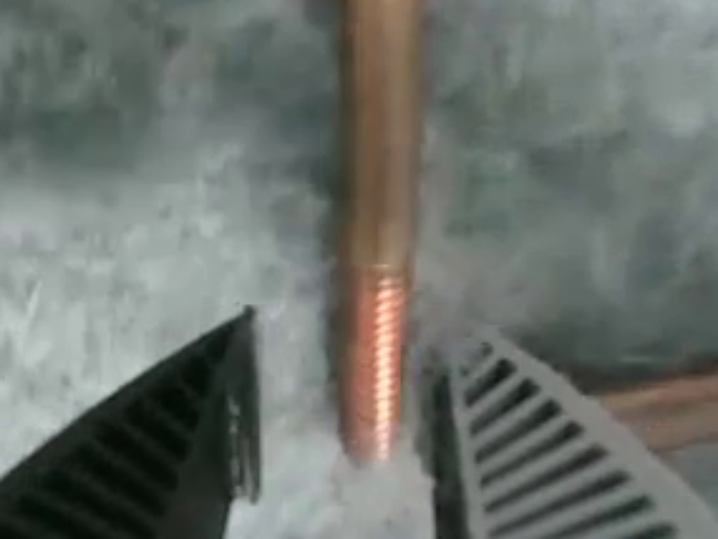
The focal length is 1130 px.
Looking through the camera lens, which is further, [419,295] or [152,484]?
[419,295]

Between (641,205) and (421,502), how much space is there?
0.165ft

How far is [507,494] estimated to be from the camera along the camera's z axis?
0.103m

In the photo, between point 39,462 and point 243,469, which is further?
point 243,469

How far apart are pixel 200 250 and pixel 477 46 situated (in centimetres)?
4.6

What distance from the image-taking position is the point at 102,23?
0.144 m

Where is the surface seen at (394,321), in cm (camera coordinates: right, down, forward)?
(0.5, 0.7, 15.2)

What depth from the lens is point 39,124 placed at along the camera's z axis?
0.475ft

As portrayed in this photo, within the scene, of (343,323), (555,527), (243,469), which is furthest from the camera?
(343,323)

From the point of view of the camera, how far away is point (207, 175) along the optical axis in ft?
0.487

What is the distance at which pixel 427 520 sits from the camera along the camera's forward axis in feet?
0.522

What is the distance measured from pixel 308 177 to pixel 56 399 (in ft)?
0.145

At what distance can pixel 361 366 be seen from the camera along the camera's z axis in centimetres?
15.3

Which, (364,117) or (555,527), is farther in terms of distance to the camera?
(364,117)

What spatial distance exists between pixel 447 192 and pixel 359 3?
0.092 ft

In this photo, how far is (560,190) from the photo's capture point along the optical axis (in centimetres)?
15.4

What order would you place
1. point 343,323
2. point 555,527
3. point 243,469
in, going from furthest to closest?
point 343,323
point 243,469
point 555,527

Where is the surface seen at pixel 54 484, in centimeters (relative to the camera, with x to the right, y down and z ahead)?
(-2.8, 1.9, 10.4)

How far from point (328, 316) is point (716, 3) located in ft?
0.220

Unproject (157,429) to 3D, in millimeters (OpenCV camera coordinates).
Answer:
(-20, 16, 115)

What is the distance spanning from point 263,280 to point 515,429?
0.163 ft

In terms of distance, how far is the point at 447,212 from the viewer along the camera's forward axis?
0.152 m

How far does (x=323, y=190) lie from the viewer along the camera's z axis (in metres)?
0.151
